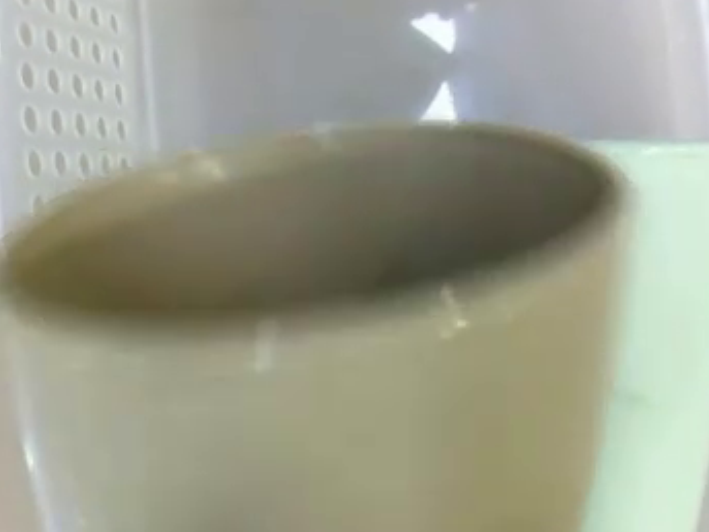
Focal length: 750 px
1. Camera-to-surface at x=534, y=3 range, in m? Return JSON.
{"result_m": 0.236}
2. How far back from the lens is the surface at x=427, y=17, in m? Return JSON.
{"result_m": 0.242}
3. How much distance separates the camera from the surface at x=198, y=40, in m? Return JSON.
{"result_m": 0.255}
